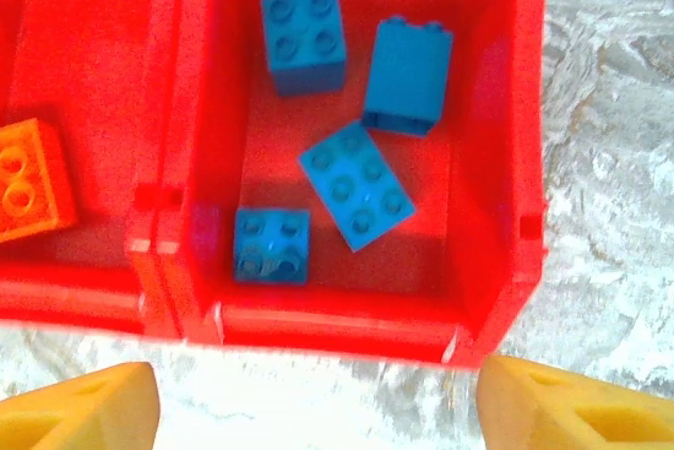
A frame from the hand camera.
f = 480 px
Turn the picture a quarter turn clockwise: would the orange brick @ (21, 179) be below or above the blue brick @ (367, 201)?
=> above
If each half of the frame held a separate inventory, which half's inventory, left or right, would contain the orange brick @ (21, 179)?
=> left
